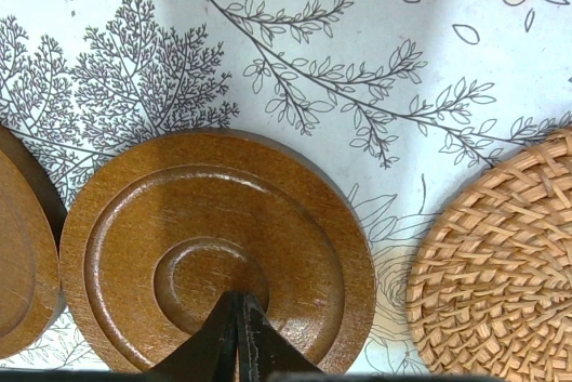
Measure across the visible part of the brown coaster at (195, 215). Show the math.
Real size ~ 10.2 cm
Opposite edges: (61, 250), (368, 252)
Apparent size = sqrt((368 - 61)**2 + (252 - 250)**2) = 307 px
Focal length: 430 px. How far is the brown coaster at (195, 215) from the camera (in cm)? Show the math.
Distance from the camera = focal length * real size / apparent size = 430 * 10.2 / 307 = 14.3 cm
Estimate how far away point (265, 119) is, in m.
0.129
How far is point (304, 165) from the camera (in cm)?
12.2
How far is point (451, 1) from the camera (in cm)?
11.0
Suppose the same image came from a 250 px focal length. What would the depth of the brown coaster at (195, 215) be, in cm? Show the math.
Distance from the camera = focal length * real size / apparent size = 250 * 10.2 / 307 = 8.3 cm
